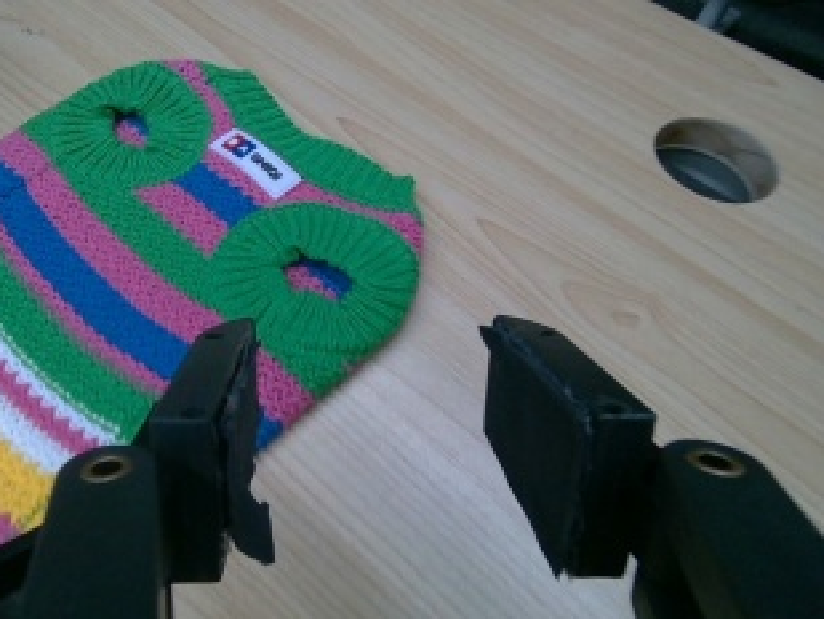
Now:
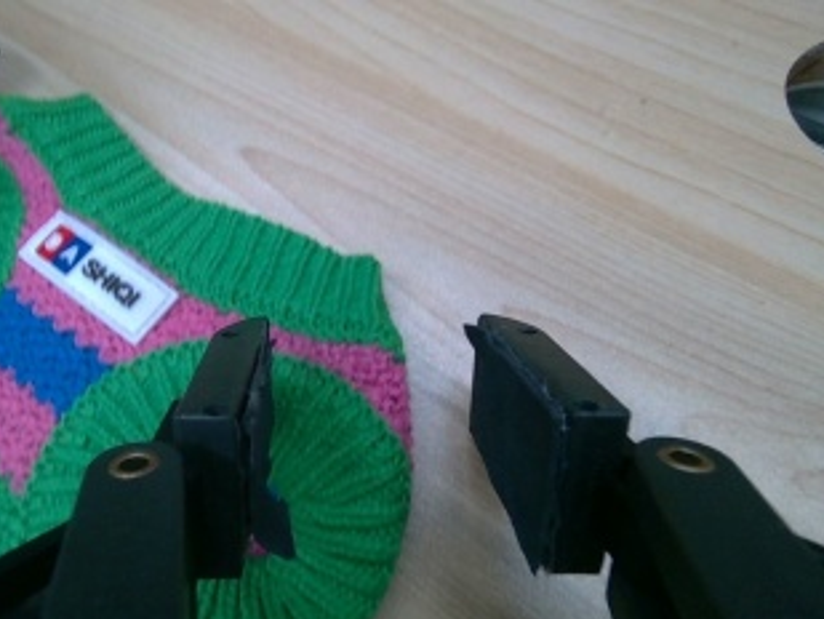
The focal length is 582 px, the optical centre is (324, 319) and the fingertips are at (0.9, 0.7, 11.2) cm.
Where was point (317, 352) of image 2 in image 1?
[375, 216]
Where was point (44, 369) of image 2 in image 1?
[222, 203]
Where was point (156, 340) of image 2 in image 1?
[287, 200]
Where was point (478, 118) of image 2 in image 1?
[478, 124]
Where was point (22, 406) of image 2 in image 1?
[209, 219]
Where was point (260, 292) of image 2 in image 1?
[347, 185]
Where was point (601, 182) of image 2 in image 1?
[542, 168]
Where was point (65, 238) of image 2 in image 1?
[240, 141]
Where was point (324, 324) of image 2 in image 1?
[382, 202]
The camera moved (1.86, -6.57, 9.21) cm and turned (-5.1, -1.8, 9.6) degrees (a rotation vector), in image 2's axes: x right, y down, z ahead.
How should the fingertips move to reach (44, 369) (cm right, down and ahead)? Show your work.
In image 1: (222, 203)
Lens distortion: small
With the camera's turn undone = (222, 203) rotated by (5.1, 1.8, -9.6) degrees = (216, 167)
Disparity in y = 167 - 369 = -202 px
Pixels from centre = 167 - 319 = -152 px
Depth = (focal length * move down - pixels from centre * move ahead) / disparity = (582 * (-6.57) - (-152) * 9.21) / (-202) = (-3823.74 - (-1399.92)) / (-202) = -2423.82 / (-202) = 12.0 cm
Right of the camera = (x - centre x) * depth / focal length = (44 - 324) * 12.0 / 582 = -5.8 cm
Down from the camera = (y - centre y) * depth / focal length = (369 - 319) * 12.0 / 582 = 1.0 cm
Offset = (right, down, depth) - fingertips = (-5.8, 1.0, 12.0) - (0.9, 0.7, 11.2) = (-6.7, 0.3, 0.8) cm
Between the fingers? no
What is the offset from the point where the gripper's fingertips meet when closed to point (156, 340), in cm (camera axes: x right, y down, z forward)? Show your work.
In image 1: (287, 200)
Lens distortion: small
With the camera's turn undone = (287, 200) rotated by (5.1, 1.8, -9.6) degrees = (281, 152)
Disparity in y = 152 - 340 = -188 px
Pixels from centre = 152 - 319 = -167 px
Depth = (focal length * move down - pixels from centre * move ahead) / disparity = (582 * (-6.57) - (-167) * 9.21) / (-188) = (-3823.74 - (-1538.07)) / (-188) = -2285.67 / (-188) = 12.2 cm
Right of the camera = (x - centre x) * depth / focal length = (156 - 324) * 12.2 / 582 = -3.5 cm
Down from the camera = (y - centre y) * depth / focal length = (340 - 319) * 12.2 / 582 = 0.4 cm
Offset = (right, down, depth) - fingertips = (-3.5, 0.4, 12.2) - (0.9, 0.7, 11.2) = (-4.4, -0.3, 1.0) cm
Between the fingers? maybe
